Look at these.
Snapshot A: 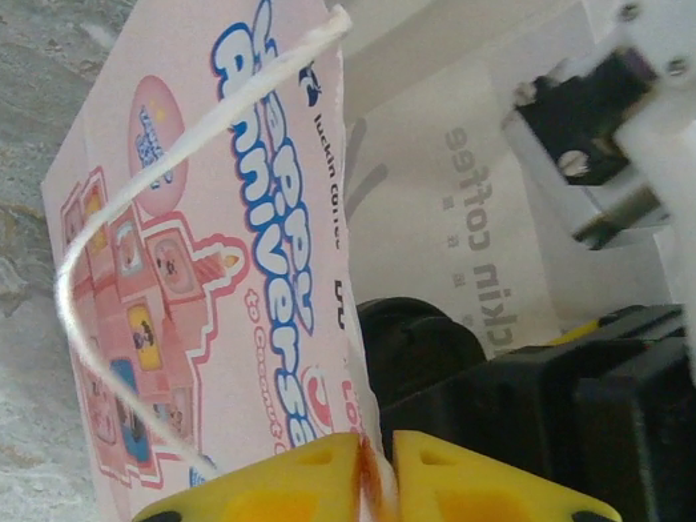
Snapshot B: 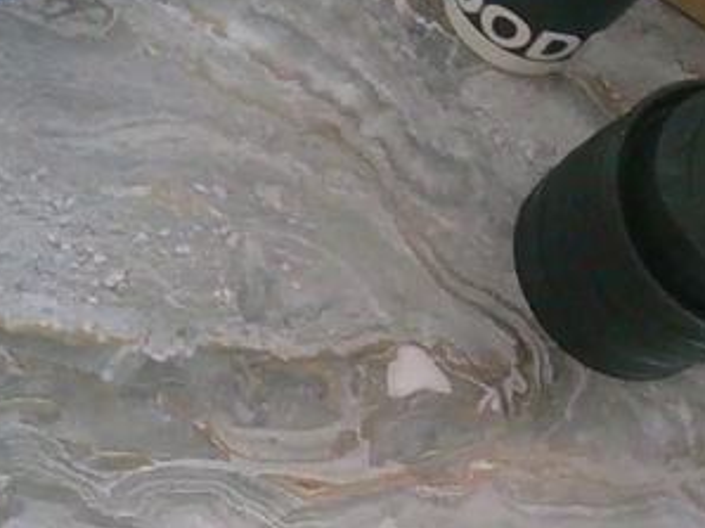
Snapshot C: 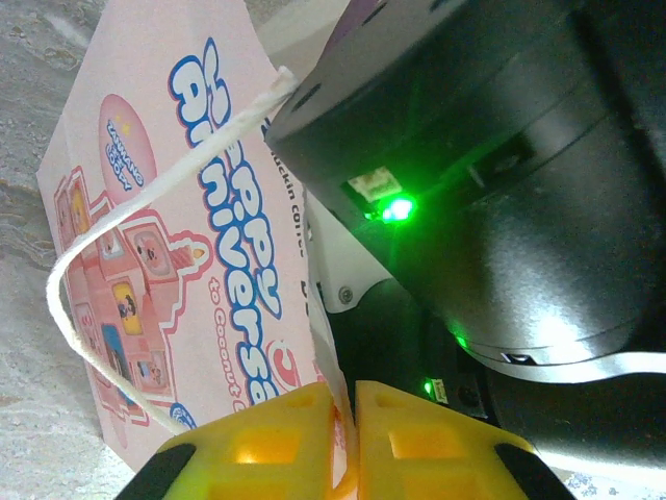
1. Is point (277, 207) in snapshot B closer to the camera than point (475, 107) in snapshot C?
nope
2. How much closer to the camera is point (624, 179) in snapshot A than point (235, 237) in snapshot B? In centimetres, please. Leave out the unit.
20.4
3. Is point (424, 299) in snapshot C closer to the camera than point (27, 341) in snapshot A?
yep
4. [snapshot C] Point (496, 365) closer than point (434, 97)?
nope
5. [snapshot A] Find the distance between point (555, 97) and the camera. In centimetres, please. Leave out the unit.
11.2
